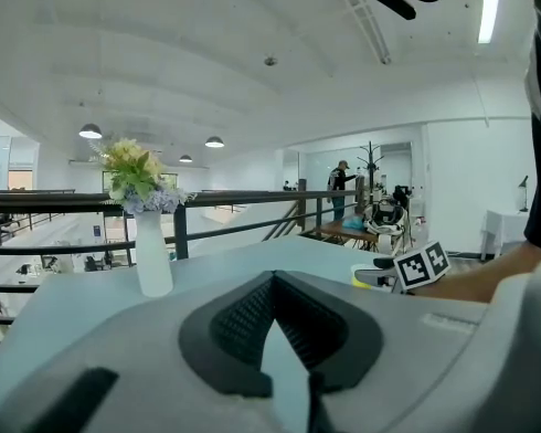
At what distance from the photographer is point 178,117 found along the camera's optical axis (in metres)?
4.08

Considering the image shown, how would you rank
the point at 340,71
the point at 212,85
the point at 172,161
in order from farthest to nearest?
1. the point at 172,161
2. the point at 212,85
3. the point at 340,71

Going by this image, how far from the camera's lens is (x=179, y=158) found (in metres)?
5.49

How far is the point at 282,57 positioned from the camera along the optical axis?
2.35m

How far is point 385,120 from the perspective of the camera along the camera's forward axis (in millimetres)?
2240

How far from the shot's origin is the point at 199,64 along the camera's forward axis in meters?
2.39

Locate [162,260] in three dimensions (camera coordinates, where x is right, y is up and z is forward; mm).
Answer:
(-297, -129, 420)

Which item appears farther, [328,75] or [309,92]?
[309,92]

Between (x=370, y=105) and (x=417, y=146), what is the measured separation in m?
1.77

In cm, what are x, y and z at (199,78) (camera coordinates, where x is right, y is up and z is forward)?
(-164.3, 305.8, 282.6)

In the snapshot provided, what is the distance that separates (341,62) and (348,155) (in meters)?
2.52

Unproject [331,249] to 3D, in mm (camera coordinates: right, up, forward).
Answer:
(311, -171, 828)

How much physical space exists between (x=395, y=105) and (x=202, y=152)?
615.3 cm

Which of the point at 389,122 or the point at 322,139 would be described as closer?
the point at 389,122

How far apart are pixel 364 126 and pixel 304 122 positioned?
1405 millimetres

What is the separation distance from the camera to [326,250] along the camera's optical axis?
31.87 inches

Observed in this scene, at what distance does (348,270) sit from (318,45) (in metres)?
3.50

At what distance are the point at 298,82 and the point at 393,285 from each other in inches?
171.02

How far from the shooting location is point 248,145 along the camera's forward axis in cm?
475.9

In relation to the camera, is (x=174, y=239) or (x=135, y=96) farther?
(x=135, y=96)

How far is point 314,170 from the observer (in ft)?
16.92

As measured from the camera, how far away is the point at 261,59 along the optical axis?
2.39 meters

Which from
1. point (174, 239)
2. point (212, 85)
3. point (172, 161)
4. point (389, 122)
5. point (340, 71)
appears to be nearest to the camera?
point (174, 239)
